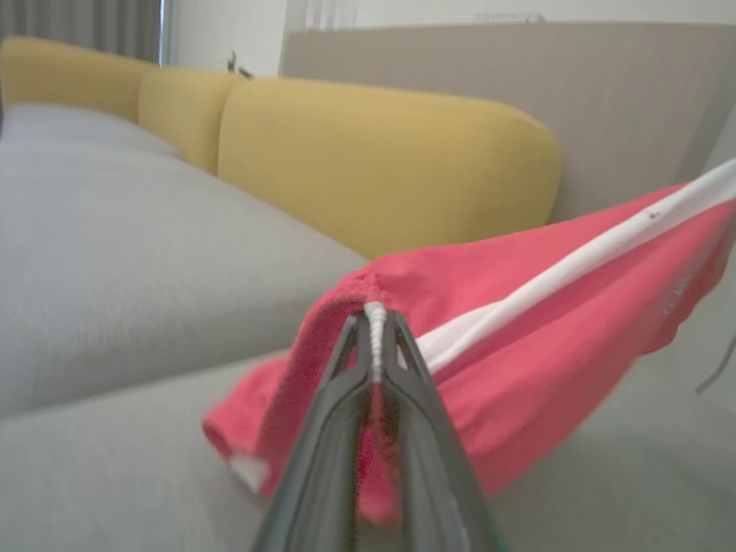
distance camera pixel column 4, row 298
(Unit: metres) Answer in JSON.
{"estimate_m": 0.379}
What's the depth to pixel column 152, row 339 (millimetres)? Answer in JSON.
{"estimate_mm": 391}
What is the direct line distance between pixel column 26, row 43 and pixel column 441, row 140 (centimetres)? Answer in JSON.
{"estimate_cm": 242.4}
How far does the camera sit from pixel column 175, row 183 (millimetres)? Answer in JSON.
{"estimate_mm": 866}
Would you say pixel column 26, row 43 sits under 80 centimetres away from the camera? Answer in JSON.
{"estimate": false}
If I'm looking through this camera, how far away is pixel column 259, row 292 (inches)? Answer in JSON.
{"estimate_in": 19.7}
